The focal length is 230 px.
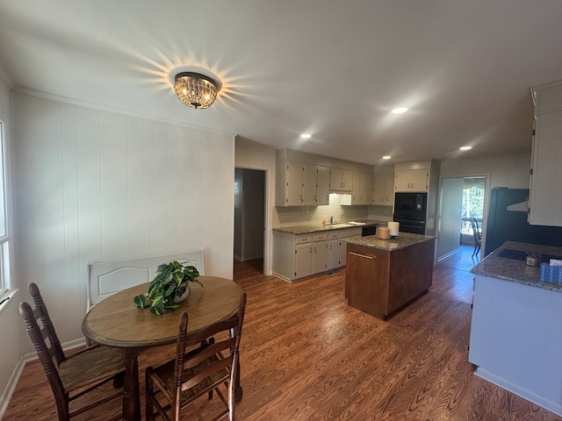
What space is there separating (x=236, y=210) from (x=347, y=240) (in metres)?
3.27

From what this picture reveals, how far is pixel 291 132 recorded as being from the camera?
10.5ft

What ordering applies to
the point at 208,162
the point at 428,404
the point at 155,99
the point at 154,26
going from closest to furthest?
the point at 154,26, the point at 428,404, the point at 155,99, the point at 208,162

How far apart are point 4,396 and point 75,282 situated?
2.91 ft

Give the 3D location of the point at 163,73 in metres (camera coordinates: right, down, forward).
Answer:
(-0.84, -0.98, 1.67)

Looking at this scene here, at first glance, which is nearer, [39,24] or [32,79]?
[39,24]

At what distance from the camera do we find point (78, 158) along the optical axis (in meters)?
2.26

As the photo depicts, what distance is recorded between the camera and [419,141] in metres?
3.55

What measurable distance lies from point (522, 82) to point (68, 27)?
2.92m

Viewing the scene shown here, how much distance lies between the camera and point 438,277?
4629mm

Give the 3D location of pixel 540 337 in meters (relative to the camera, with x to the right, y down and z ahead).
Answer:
(1.99, 0.97, 1.79)

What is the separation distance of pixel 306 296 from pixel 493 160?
473 cm

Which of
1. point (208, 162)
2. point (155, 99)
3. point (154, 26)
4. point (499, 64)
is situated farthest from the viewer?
point (208, 162)

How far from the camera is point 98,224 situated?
7.83 ft

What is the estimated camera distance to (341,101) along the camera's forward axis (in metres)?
2.10

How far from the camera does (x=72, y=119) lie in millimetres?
2223

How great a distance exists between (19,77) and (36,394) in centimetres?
244

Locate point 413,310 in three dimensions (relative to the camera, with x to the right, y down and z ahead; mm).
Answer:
(1839, 1387, 3244)

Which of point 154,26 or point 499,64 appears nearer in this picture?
point 154,26

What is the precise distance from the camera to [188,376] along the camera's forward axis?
1.38 m

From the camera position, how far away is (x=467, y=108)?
220 centimetres

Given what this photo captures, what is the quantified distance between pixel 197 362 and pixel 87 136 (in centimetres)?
240

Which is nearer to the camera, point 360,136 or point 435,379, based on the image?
point 435,379
